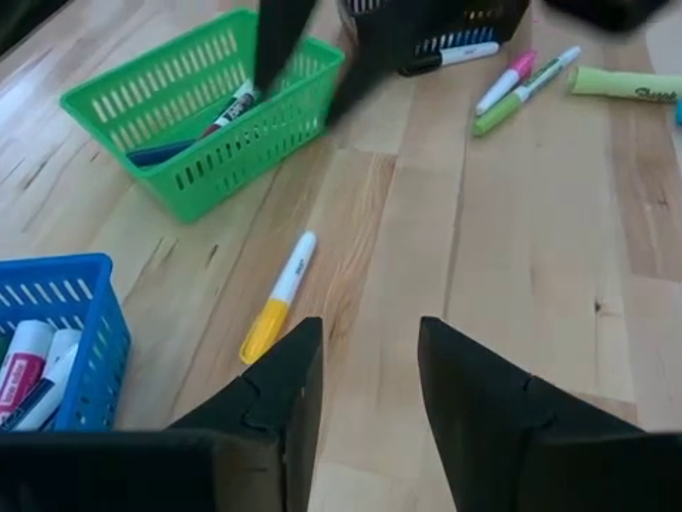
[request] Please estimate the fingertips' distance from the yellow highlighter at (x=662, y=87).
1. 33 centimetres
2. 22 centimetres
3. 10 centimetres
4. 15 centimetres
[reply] 1.
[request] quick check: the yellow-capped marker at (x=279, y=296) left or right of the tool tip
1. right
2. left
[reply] 2.
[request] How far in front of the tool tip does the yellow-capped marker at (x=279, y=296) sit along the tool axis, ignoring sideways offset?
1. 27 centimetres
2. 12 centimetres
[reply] 2.
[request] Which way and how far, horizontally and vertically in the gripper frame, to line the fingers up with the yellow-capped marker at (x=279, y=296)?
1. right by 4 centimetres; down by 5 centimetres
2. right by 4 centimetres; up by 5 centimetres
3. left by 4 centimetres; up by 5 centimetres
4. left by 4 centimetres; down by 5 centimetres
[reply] 4.
